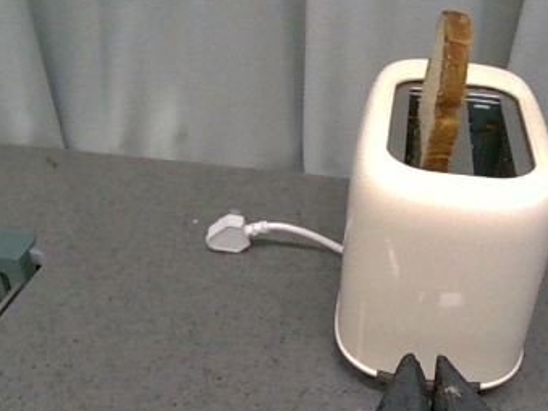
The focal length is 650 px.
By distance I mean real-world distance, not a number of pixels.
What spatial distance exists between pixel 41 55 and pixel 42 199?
0.154 meters

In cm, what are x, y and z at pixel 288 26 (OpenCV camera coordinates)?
(1.6, -17.3, 64.9)

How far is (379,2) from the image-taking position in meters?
0.605

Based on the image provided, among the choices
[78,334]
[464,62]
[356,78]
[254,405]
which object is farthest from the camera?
[356,78]

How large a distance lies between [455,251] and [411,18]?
1.015 ft

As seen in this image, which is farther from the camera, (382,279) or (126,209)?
(126,209)

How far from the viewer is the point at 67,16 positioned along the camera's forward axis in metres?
0.702

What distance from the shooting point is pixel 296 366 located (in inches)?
18.17

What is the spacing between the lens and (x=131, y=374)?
1.519 ft

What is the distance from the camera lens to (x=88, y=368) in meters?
0.470

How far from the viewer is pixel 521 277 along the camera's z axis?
375 millimetres

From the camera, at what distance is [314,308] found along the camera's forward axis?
0.517 metres

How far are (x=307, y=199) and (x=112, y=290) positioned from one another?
0.705 ft

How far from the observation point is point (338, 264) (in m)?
0.564

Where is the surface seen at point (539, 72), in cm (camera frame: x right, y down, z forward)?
(25.1, -12.7, 59.6)

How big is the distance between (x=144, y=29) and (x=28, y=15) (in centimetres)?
11.3

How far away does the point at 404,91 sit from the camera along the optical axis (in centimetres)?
47.7

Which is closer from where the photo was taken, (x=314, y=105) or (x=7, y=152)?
(x=314, y=105)

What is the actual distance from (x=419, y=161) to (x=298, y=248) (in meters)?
0.211

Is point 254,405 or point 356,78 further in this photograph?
point 356,78

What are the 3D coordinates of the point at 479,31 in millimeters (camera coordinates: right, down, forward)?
(194, -164, 604)

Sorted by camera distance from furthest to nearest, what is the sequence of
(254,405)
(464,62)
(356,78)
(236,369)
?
(356,78), (236,369), (254,405), (464,62)

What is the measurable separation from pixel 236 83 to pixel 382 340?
1.184 feet
